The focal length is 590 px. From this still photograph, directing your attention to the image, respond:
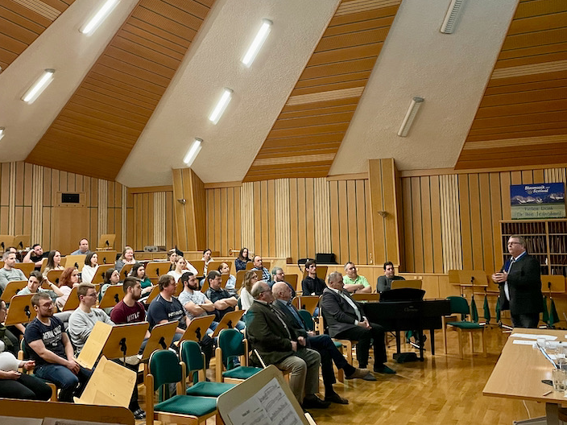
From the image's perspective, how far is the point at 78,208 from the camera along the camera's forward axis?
1536 centimetres

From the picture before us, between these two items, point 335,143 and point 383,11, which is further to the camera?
point 335,143

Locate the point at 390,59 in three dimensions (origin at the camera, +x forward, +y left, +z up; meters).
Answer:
(10.60, -1.92, 2.77)

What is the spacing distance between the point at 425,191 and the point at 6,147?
9583mm

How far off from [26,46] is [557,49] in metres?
8.61

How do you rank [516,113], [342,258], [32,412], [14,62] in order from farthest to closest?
[342,258] → [516,113] → [14,62] → [32,412]

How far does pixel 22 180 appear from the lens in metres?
14.2

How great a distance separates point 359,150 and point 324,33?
3.67 metres

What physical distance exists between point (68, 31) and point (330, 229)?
7558mm

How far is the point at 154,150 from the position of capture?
14.3 m

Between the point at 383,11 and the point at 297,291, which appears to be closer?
the point at 383,11

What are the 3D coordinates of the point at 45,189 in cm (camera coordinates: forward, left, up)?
(1463, 609, 58)

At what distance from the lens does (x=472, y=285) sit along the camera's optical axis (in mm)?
11233

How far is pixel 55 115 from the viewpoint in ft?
39.4

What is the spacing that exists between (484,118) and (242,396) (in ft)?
35.4

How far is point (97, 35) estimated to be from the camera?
9.64 m

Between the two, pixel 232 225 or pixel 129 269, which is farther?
pixel 232 225

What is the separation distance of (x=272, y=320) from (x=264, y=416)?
3823 mm

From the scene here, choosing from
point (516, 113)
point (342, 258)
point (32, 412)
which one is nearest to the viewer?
point (32, 412)

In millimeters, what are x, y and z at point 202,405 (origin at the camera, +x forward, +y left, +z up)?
(4121, 566, -1339)

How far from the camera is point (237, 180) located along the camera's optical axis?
50.1ft

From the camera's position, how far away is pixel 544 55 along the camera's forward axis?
992cm

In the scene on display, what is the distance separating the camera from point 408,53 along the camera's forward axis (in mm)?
10374
